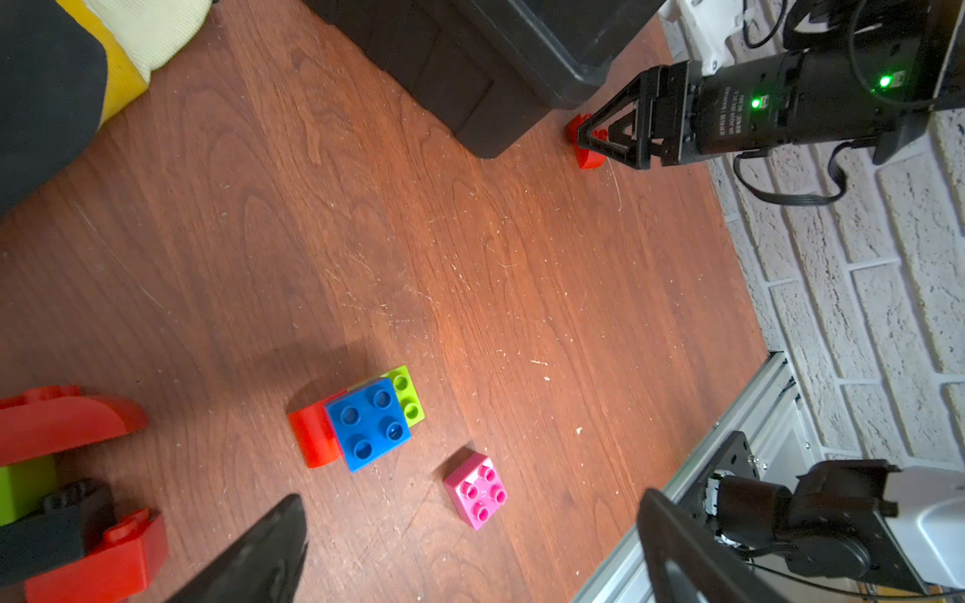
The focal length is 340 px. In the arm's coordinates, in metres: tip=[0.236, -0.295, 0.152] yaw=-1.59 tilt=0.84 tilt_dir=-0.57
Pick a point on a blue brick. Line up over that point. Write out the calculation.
Blue brick: at (368, 424)
Where the gripper would land: (389, 455)
Offset right in the image ≈ -0.011 m
Offset up in the image ≈ 0.014 m
Image right, in the arm's axes = (cos(yaw), sin(yaw)) = (cos(-1.59), sin(-1.59)) = (-0.019, -1.000)
Image up, in the arm's axes = (-sin(yaw), cos(yaw)) = (1.000, -0.019)
Move = offset right × image right + offset up × image up = -0.011 × (-0.019, -1.000) + 0.014 × (1.000, -0.019) = (0.014, 0.011) m
Goal = tip + move = (0.236, -0.295) + (0.014, 0.011) = (0.250, -0.284) m
Length of the move = √(0.014² + 0.011²) = 0.018 m
Lined up before the move (within 0.02 m)? 0.018 < 0.02, so yes
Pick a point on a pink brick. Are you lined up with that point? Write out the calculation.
Pink brick: at (477, 490)
Where the gripper would land: (389, 455)
Offset right in the image ≈ 0.072 m
Offset up in the image ≈ -0.032 m
Image right, in the arm's axes = (cos(yaw), sin(yaw)) = (cos(-1.59), sin(-1.59)) = (-0.019, -1.000)
Image up, in the arm's axes = (-sin(yaw), cos(yaw)) = (1.000, -0.019)
Move = offset right × image right + offset up × image up = 0.072 × (-0.019, -1.000) + (-0.032) × (1.000, -0.019) = (-0.033, -0.071) m
Goal = tip + move = (0.236, -0.295) + (-0.033, -0.071) = (0.203, -0.366) m
Length of the move = √((-0.033)² + (-0.071)²) = 0.078 m
Lined up (within 0.02 m)? 0.078 ≥ 0.02, so no
